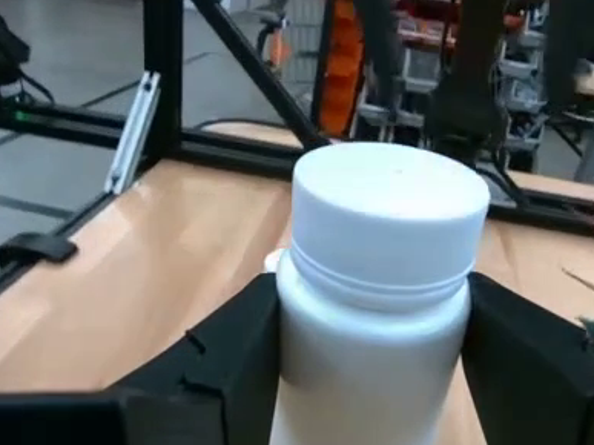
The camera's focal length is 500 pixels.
<question>After turning this image 90 degrees to the left, is the white cap @ (389, 203) in the bottom or top half?</question>
<answer>Top</answer>
<question>Of two statements, 'the white cap @ (389, 203) is left of the centre' and 'the white cap @ (389, 203) is right of the centre', which is true, the first or the second?</question>
<answer>The second</answer>
